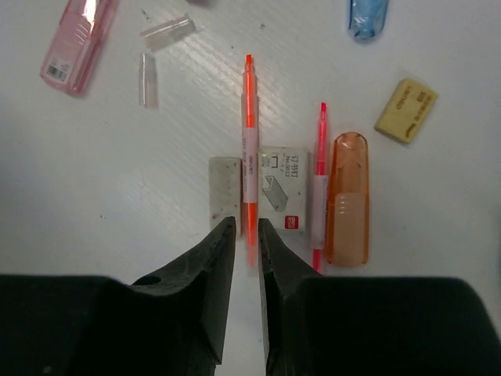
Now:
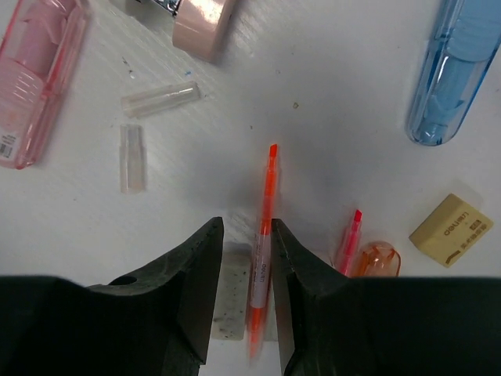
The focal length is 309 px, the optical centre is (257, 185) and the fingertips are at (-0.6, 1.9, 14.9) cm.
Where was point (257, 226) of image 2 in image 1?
[243, 123]
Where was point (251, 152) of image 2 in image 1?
[234, 66]
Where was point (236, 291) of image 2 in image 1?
[229, 184]
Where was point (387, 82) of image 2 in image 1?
out of view
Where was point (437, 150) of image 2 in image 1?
[378, 45]
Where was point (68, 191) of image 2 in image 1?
[102, 116]
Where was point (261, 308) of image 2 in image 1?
[253, 203]
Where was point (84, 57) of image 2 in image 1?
[118, 15]
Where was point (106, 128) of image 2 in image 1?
[131, 62]
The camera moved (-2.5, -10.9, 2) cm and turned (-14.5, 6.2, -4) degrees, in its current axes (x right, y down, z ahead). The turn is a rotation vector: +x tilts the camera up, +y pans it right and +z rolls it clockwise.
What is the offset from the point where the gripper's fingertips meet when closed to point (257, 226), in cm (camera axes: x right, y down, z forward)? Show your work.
Match in image 1: (243, 123)
Lens distortion: small
Without the rotation = (243, 123) rotated by (14.5, -6.2, 4) degrees = (214, 32)
Disparity in y = 32 − 226 = -194 px
Pixels from centre = 32 − 185 = -153 px
Depth = (focal length × move down − pixels from centre × move ahead) ÷ disparity = (309 × (-10.9) − (-153) × 2) ÷ (-194) = (-3368.1 − (-306)) ÷ (-194) = -3062.1 ÷ (-194) = 15.8 cm
Right of the camera = (x − centre x) × depth ÷ focal length = (257 − 257) × 15.8 ÷ 309 = 0.0 cm
Down from the camera = (y − centre y) × depth ÷ focal length = (226 − 185) × 15.8 ÷ 309 = 2.1 cm
From the fingertips = (right, down, depth) − fingertips = (0.0, 2.1, 15.8) − (-0.6, 1.9, 14.9) = (0.6, 0.2, 0.9) cm
Between the fingers? yes
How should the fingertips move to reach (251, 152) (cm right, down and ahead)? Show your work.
Match in image 1: (234, 66)
Lens distortion: small
Without the rotation = (234, 66) rotated by (14.5, -6.2, 4) degrees = (207, -41)
Disparity in y = -41 − 152 = -193 px
Pixels from centre = -41 − 185 = -226 px
Depth = (focal length × move down − pixels from centre × move ahead) ÷ disparity = (309 × (-10.9) − (-226) × 2) ÷ (-193) = (-3368.1 − (-452)) ÷ (-193) = -2916.1 ÷ (-193) = 15.1 cm
Right of the camera = (x − centre x) × depth ÷ focal length = (251 − 257) × 15.1 ÷ 309 = -0.3 cm
Down from the camera = (y − centre y) × depth ÷ focal length = (152 − 185) × 15.1 ÷ 309 = -1.6 cm
From the fingertips = (right, down, depth) − fingertips = (-0.3, -1.6, 15.1) − (-0.6, 1.9, 14.9) = (0.3, -3.5, 0.2) cm
Between the fingers? no
